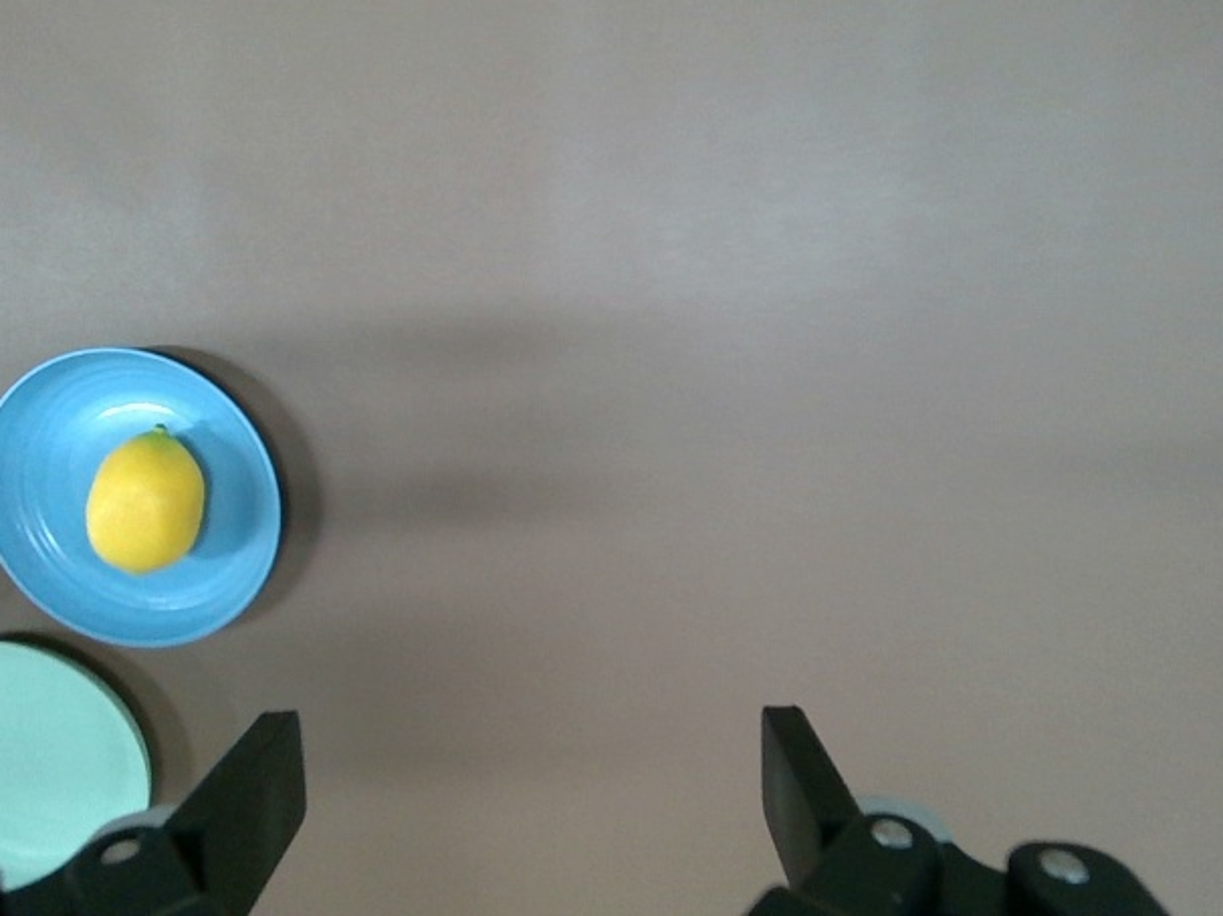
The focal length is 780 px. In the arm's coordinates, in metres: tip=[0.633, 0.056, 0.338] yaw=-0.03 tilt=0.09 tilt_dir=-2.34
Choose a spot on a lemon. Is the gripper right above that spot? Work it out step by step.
Lemon: at (148, 487)
Going straight down, the gripper lands at: (598, 427)
Gap right in the image ≈ -0.268 m
Gap up in the image ≈ -0.026 m
Image right, in the arm's axes = (cos(yaw), sin(yaw)) = (cos(-0.03), sin(-0.03)) = (1.000, -0.030)
Image up, in the arm's axes = (-sin(yaw), cos(yaw)) = (0.030, 1.000)
Move = gap right × image right + gap up × image up = -0.268 × (1.000, -0.030) + (-0.026) × (0.030, 1.000) = (-0.269, -0.018) m
Goal = tip + move = (0.633, 0.056) + (-0.269, -0.018) = (0.364, 0.038) m
Length of the move = √((-0.269)² + (-0.018)²) = 0.270 m
Lined up (within 0.02 m)? 0.270 ≥ 0.02, so no
